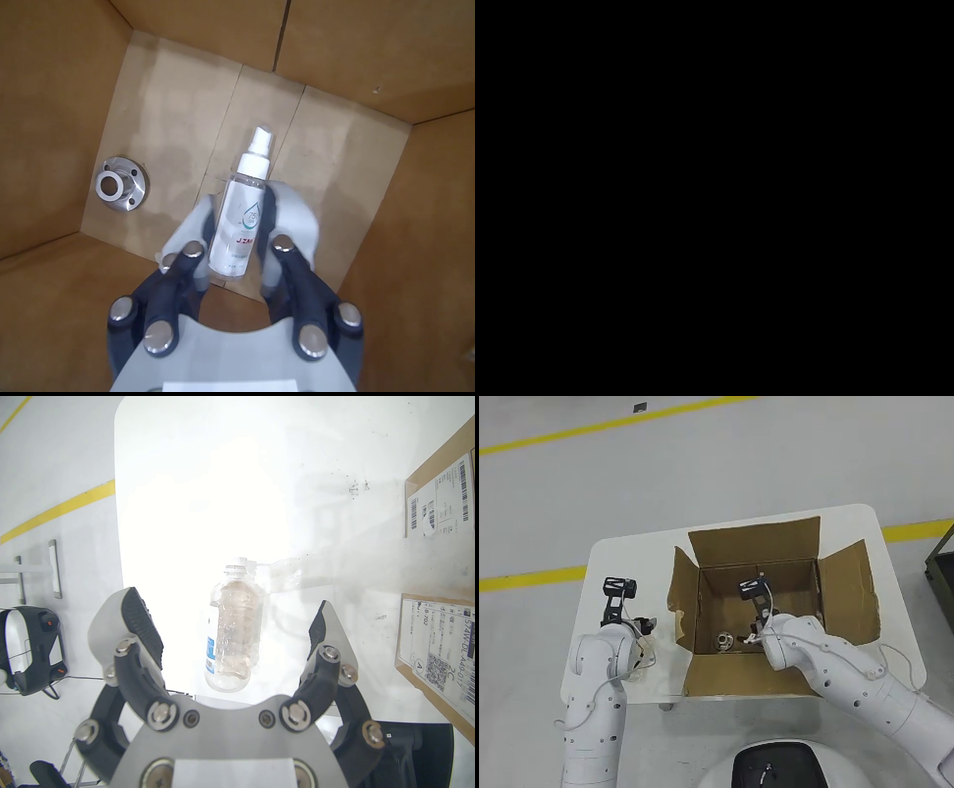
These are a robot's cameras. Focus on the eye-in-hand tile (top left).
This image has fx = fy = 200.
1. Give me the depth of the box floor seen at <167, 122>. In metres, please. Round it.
0.21 m
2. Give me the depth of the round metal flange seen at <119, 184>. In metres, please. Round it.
0.19 m
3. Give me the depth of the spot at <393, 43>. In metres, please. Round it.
0.10 m
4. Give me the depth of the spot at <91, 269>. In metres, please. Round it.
0.18 m
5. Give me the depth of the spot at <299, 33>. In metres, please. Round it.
0.13 m
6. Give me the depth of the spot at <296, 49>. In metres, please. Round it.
0.14 m
